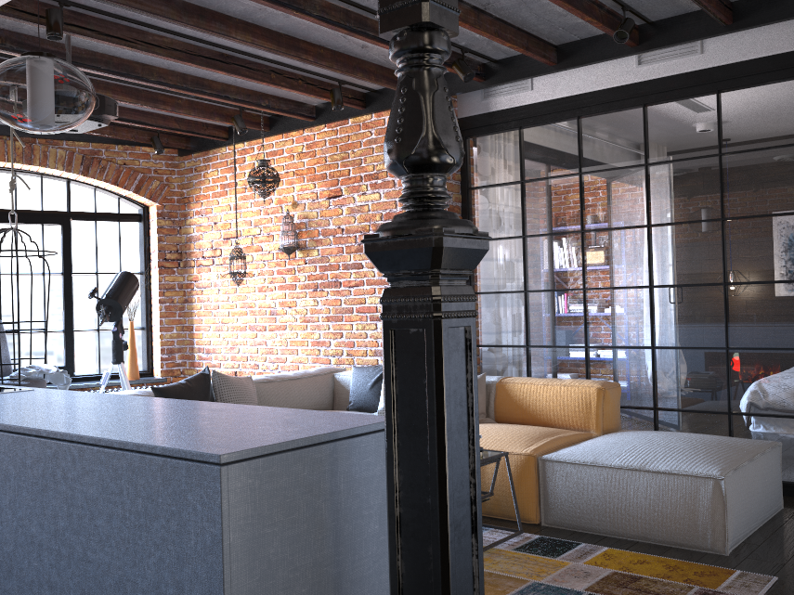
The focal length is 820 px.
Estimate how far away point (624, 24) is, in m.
4.439
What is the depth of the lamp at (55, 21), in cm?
418.7
